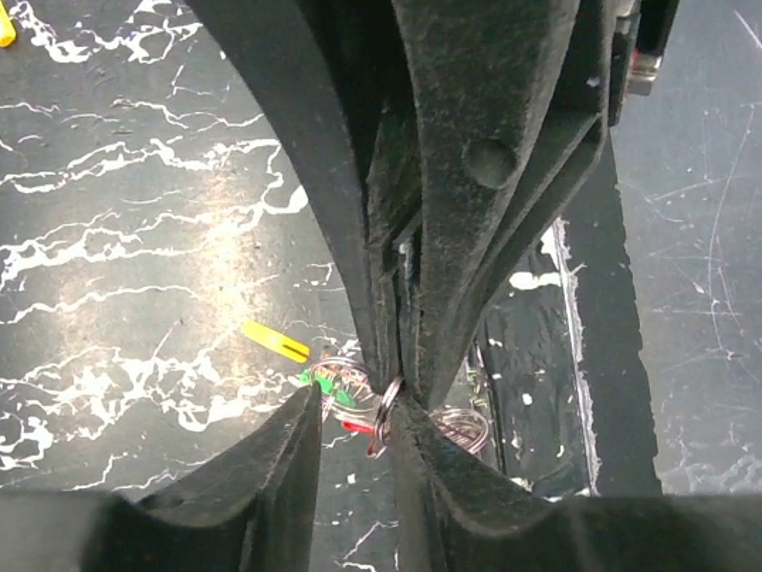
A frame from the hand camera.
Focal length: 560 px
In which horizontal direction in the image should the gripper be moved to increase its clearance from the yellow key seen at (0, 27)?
right

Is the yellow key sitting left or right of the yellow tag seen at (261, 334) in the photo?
left

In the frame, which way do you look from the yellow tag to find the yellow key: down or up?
up

